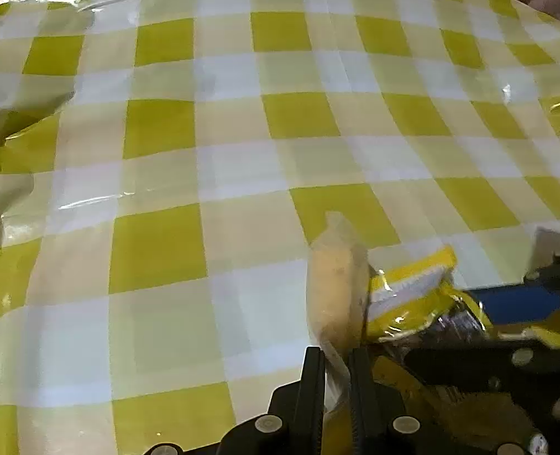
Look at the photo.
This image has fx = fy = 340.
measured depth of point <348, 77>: 11.8 inches
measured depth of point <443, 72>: 12.8 inches
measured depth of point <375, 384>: 3.5 inches
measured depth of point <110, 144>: 9.2 inches
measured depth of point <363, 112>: 11.1 inches
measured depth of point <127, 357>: 5.6 inches
